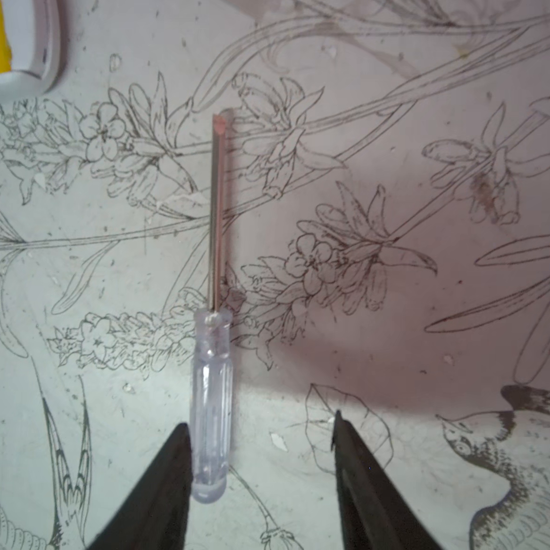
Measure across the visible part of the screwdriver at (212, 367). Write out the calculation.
True size ≈ 14.4 cm
Edges: (207, 503), (222, 117)
Apparent size = √((222 − 207)² + (503 − 117)²) = 386 px
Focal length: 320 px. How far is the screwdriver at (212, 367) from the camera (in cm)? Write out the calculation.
Distance from the camera = focal length × true size / apparent size = 320 × 14.4 / 386 = 11.9 cm
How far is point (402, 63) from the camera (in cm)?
11.5
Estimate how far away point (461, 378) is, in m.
0.124
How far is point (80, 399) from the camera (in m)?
0.151
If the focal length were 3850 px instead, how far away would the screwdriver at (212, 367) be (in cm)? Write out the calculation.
Distance from the camera = focal length × true size / apparent size = 3850 × 14.4 / 386 = 143.6 cm
